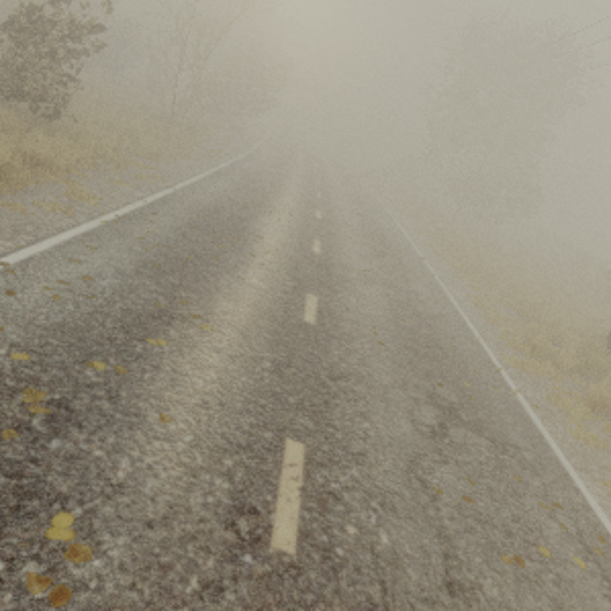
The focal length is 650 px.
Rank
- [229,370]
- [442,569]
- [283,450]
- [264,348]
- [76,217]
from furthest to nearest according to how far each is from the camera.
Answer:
1. [76,217]
2. [264,348]
3. [229,370]
4. [283,450]
5. [442,569]

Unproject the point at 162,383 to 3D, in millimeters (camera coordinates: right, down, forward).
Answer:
(-1277, 653, 6270)

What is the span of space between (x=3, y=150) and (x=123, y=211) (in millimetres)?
2180

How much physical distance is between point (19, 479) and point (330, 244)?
12.0 meters

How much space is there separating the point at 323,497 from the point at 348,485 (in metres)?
0.38

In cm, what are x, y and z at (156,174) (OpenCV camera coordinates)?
(-372, -337, 1648)

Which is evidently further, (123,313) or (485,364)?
(485,364)

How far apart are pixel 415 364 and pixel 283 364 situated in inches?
107

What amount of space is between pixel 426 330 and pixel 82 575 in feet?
28.5

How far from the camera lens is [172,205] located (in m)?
13.7

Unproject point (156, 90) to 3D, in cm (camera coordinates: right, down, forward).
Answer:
(-633, -922, 2730)

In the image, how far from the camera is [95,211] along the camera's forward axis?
11.7 meters

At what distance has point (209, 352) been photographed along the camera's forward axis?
23.9 feet

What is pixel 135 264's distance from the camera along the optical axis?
30.2 feet

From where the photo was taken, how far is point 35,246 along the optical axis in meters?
8.62

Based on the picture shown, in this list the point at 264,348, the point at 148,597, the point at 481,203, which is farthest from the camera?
the point at 481,203

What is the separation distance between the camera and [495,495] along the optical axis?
6.79 m

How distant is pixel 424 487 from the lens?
20.7 ft

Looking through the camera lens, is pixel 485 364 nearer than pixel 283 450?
No

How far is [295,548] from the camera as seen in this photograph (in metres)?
4.79

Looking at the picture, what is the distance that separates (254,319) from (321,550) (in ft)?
13.9

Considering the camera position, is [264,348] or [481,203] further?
[481,203]
